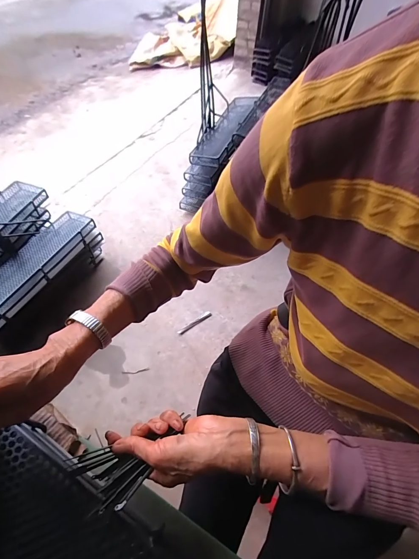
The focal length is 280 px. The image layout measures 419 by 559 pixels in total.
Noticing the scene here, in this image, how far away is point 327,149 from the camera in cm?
19.9

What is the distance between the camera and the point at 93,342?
0.319 meters

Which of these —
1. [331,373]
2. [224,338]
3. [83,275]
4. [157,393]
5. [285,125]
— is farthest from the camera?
[83,275]

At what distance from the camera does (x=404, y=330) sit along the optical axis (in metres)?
0.213

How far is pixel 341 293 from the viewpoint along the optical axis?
247 mm

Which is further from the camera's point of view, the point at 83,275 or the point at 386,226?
the point at 83,275

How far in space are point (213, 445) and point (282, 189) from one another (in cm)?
22.8

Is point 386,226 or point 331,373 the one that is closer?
point 386,226

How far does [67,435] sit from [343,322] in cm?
39.8

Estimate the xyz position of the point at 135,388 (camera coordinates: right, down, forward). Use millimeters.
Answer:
(-285, 424, 986)

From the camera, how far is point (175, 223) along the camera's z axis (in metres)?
1.601

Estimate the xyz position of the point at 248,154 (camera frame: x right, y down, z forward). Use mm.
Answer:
(30, -95, 245)

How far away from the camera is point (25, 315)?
0.996 meters

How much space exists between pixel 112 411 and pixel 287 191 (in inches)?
38.95

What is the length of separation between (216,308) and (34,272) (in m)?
0.723

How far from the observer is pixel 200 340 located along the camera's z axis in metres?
1.143

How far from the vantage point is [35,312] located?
1.033 meters

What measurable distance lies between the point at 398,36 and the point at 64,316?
4.161ft

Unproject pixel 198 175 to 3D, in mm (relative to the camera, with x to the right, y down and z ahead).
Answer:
(-63, -483, 1469)

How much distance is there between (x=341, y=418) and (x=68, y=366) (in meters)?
0.331

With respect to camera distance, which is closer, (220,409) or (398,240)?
(398,240)

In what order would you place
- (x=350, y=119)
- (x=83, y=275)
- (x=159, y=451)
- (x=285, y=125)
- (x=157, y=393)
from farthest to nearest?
(x=83, y=275)
(x=157, y=393)
(x=159, y=451)
(x=285, y=125)
(x=350, y=119)

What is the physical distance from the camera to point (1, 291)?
0.955 metres
